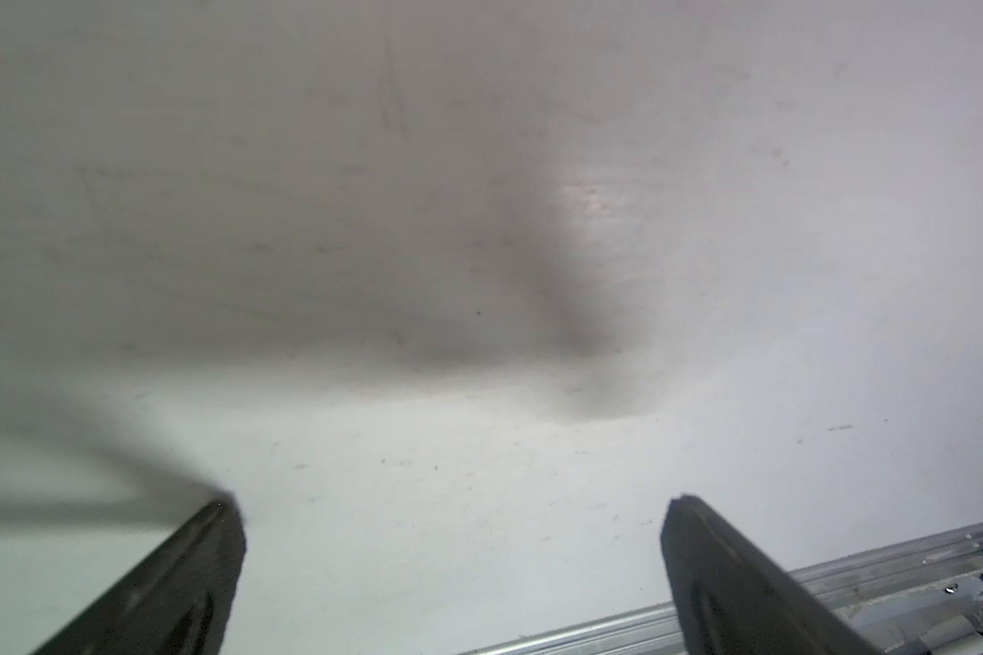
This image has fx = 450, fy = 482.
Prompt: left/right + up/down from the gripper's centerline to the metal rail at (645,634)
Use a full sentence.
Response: Depth aside, aligning with the metal rail at (645,634) needs a move of 9.5 centimeters right and 17.1 centimeters down.

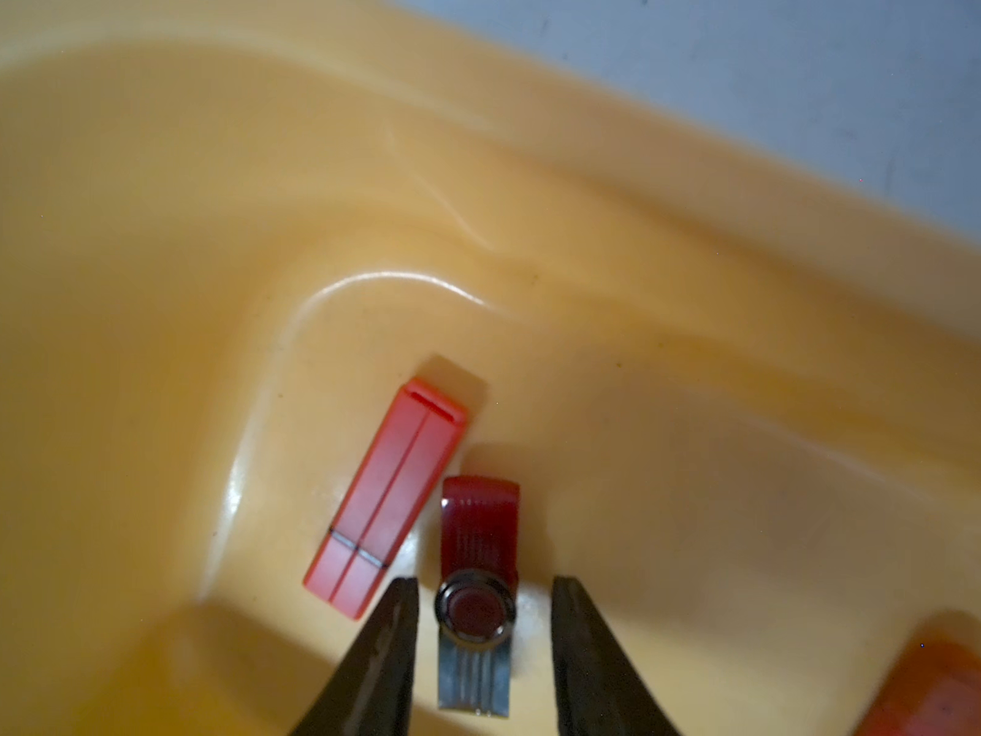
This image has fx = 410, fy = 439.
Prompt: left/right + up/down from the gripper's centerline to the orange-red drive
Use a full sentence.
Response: Depth aside, aligning with the orange-red drive needs a move of 2.0 centimeters left and 2.1 centimeters up.

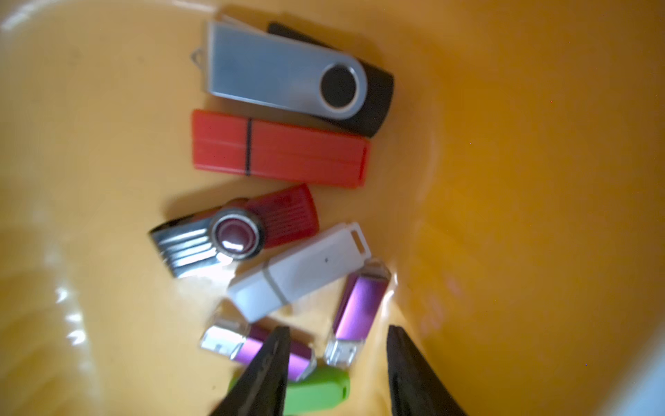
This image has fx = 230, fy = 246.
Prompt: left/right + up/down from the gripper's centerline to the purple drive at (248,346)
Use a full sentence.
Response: Depth aside, aligning with the purple drive at (248,346) needs a move of 3.6 centimeters left and 0.5 centimeters down.

